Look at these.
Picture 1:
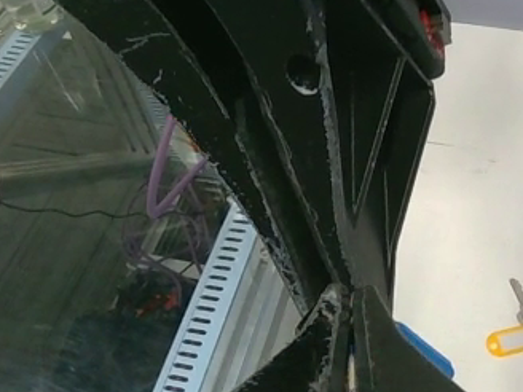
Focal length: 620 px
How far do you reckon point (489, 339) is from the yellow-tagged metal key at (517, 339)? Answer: 0.023 m
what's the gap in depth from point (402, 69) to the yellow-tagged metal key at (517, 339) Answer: 0.334 m
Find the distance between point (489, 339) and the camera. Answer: 0.505 m
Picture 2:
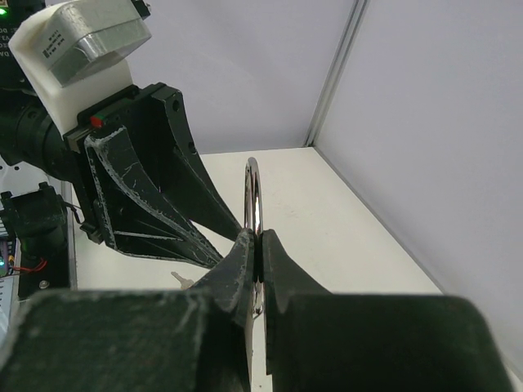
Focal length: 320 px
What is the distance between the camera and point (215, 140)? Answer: 0.949 m
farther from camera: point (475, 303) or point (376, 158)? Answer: point (376, 158)
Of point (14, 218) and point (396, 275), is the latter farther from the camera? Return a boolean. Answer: true
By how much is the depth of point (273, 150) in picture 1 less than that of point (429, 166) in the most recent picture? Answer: 0.566 m
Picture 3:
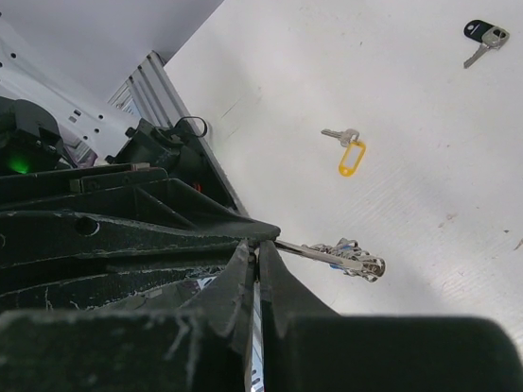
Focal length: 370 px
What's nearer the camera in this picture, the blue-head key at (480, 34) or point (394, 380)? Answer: point (394, 380)
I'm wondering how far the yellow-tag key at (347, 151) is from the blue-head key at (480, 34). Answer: 0.200 m
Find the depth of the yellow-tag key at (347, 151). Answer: 0.479 m
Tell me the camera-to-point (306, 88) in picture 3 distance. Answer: 0.538 m
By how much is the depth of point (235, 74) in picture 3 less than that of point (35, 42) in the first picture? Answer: 0.238 m
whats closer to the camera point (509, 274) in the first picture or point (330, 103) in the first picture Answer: point (330, 103) in the first picture
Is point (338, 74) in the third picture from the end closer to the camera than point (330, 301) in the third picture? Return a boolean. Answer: true
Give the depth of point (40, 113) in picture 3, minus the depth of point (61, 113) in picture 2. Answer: 0.113 m
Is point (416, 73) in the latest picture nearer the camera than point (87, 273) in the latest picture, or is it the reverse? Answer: point (87, 273) in the latest picture
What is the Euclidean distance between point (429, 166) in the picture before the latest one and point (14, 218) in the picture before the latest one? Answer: 0.798 m
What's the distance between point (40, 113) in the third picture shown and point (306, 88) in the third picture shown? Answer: 0.360 m
